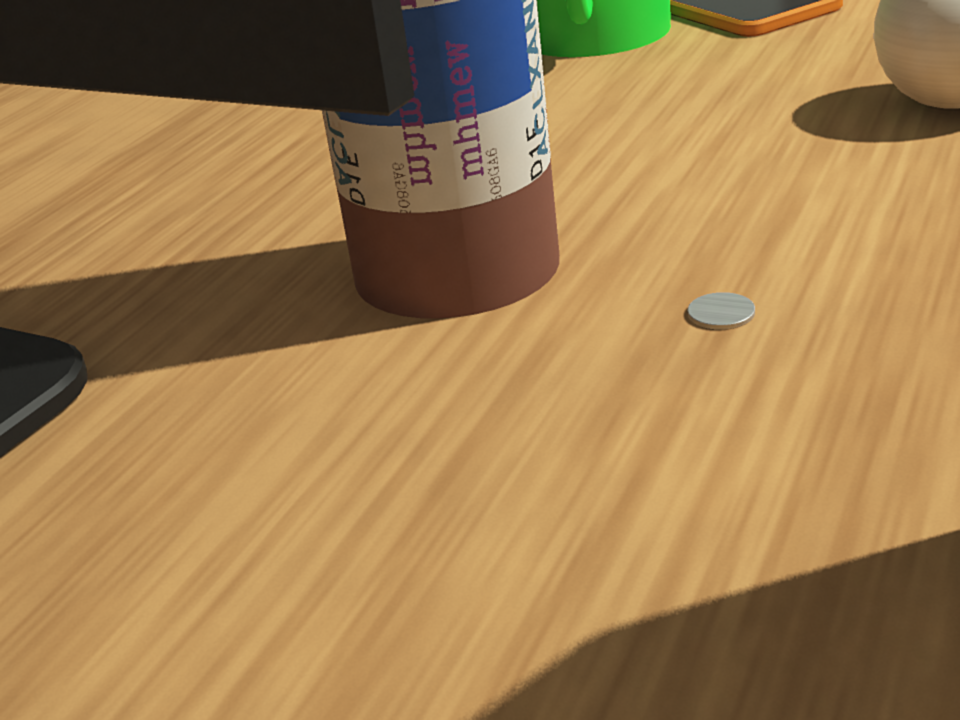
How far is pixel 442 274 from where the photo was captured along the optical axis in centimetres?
42.8

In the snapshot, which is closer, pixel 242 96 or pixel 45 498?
pixel 242 96

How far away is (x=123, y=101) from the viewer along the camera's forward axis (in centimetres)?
68.4

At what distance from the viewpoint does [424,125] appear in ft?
1.313

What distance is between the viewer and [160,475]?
1.229ft

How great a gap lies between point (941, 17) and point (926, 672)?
0.315 m

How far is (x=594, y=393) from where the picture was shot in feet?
1.263

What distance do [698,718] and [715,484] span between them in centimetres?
8.3

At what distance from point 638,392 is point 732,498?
5.8 centimetres

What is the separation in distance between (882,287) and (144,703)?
10.45 inches

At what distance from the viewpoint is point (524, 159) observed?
42.0 cm

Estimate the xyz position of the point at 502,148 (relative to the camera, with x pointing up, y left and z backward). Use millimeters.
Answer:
(68, -7, -412)

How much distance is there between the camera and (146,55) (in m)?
0.227

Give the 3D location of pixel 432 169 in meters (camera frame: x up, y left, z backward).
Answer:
(0.061, 0.015, -0.408)

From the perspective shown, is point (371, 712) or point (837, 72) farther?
point (837, 72)

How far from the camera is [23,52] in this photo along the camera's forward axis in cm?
24.2
